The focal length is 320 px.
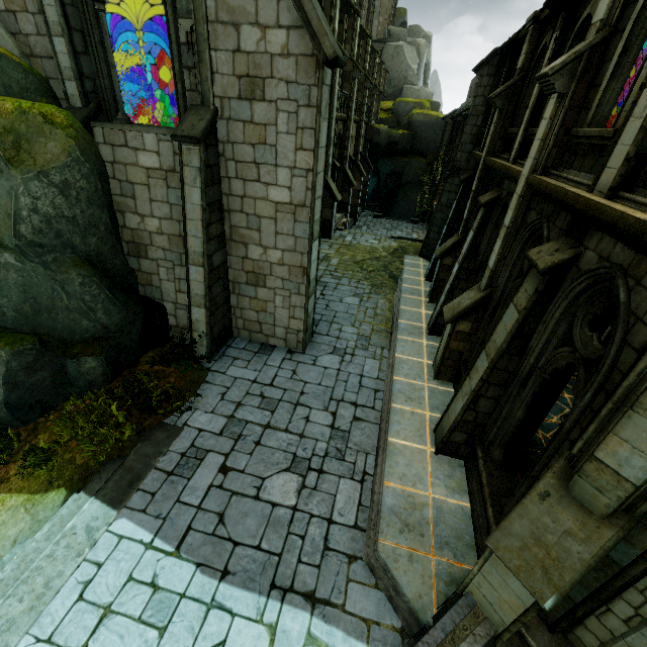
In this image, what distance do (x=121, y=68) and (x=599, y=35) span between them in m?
10.3

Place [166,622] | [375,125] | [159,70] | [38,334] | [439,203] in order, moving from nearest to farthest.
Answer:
1. [166,622]
2. [38,334]
3. [159,70]
4. [439,203]
5. [375,125]

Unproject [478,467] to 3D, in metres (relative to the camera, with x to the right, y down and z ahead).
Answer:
(2.96, 2.75, 6.17)

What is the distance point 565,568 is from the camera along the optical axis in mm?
3402

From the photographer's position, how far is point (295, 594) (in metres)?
5.17

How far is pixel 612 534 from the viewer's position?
3279 mm

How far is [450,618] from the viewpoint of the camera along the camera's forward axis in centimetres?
462

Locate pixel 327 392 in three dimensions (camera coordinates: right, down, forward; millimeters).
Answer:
(99, 1942, 9070)

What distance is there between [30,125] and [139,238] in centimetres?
314

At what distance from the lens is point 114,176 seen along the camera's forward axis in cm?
848

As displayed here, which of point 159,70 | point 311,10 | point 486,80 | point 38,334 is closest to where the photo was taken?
point 311,10

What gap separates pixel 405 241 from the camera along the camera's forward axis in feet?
71.5

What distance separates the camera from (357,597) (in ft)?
17.1

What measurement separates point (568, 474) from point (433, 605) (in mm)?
3131

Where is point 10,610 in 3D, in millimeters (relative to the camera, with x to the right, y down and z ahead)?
(-4583, 4198, 4738)

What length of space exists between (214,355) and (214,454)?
353 cm

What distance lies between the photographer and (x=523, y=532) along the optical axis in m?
3.72

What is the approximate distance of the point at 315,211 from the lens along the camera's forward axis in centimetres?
840

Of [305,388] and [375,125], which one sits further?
[375,125]

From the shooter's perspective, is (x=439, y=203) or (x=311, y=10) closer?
(x=311, y=10)

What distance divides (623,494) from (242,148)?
902 cm

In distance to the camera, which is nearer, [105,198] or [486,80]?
[105,198]

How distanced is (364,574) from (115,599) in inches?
154
